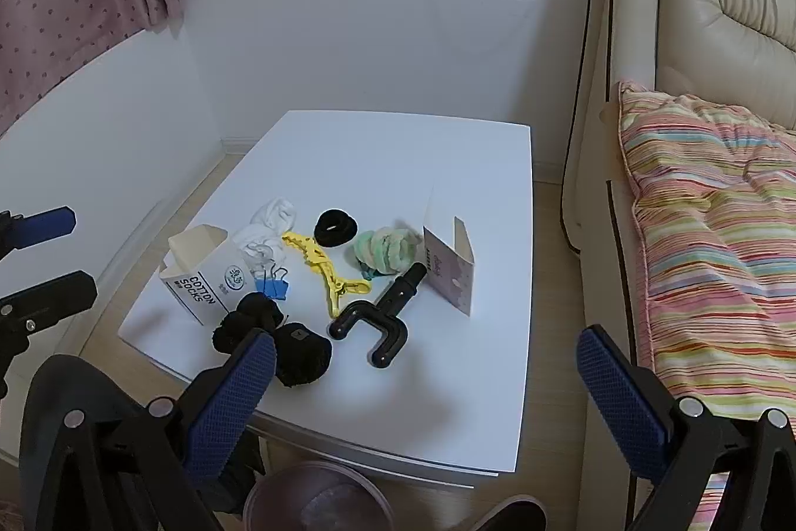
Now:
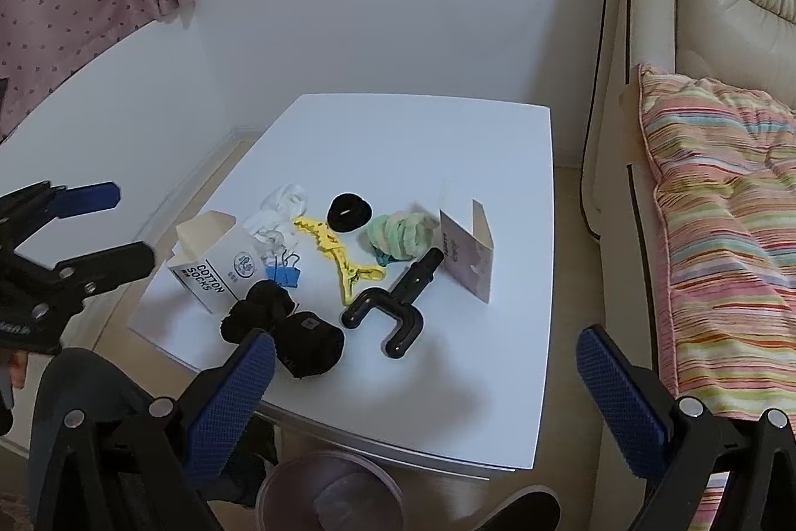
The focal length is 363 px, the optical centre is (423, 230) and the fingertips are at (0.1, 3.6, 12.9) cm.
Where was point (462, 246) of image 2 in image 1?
[445, 261]
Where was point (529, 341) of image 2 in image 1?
[509, 351]
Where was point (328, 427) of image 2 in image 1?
[317, 434]
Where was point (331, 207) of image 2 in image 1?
[318, 223]
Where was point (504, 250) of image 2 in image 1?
[485, 264]
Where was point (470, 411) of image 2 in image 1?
[453, 418]
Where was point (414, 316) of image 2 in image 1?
[399, 327]
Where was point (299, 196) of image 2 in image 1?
[287, 212]
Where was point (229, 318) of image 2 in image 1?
[220, 329]
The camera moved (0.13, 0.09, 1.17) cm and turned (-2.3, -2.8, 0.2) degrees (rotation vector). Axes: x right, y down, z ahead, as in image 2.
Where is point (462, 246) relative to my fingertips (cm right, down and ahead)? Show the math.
Match in image 1: (445, 261)
Lens distortion: small
With the camera's turn undone = (445, 261) rotated by (2.3, 2.8, -0.2) degrees = (463, 246)
Disparity in x = 463 - 462 = 1 px, too small to triangulate
Depth ≈ 22.4 cm
Right of the camera = (x - centre x) × depth / focal length = (462 - 423) × 22.4 / 363 = 2.4 cm
Down from the camera = (y - centre y) × depth / focal length = (246 - 230) × 22.4 / 363 = 1.0 cm
Offset = (right, down, depth) - fingertips = (2.4, 1.0, 22.4) - (0.1, 3.6, 12.9) = (2.3, -2.6, 9.5) cm
Is that point where the fingertips would close? no
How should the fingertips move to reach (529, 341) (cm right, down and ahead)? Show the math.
Match in image 1: (509, 351)
Lens distortion: small
With the camera's turn undone = (509, 351) rotated by (2.3, 2.8, -0.2) degrees = (527, 336)
Disparity in y = 336 - 341 = -5 px, too small to triangulate
Depth ≈ 22.3 cm
Right of the camera ≈ 7.0 cm
Down from the camera ≈ 7.3 cm
Offset = (right, down, depth) - fingertips = (7.0, 7.3, 22.3) - (0.1, 3.6, 12.9) = (6.9, 3.7, 9.4) cm
Is that point where the fingertips would close? no
